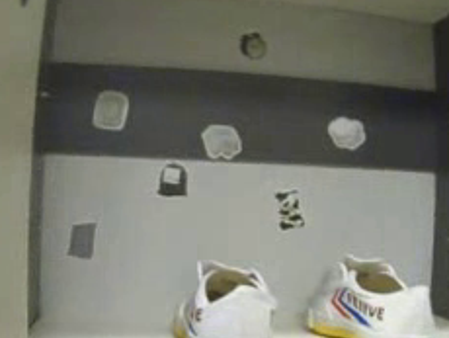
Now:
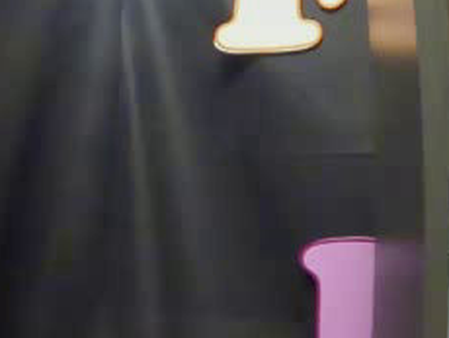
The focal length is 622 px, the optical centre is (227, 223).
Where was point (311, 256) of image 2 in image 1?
hidden
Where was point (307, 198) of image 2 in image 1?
hidden
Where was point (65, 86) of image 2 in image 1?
out of view
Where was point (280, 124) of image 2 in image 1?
out of view
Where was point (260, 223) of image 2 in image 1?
out of view
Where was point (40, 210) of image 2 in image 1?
out of view
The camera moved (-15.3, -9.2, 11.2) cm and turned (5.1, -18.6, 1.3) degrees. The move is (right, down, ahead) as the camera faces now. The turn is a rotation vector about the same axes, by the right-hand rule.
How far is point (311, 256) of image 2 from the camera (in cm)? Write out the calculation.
Same point in image 1: hidden, so can't triangulate
Depth by eye ≈ 88.6 cm
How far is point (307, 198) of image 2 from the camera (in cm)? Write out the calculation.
Same point in image 1: hidden, so can't triangulate
Depth by eye ≈ 91.2 cm
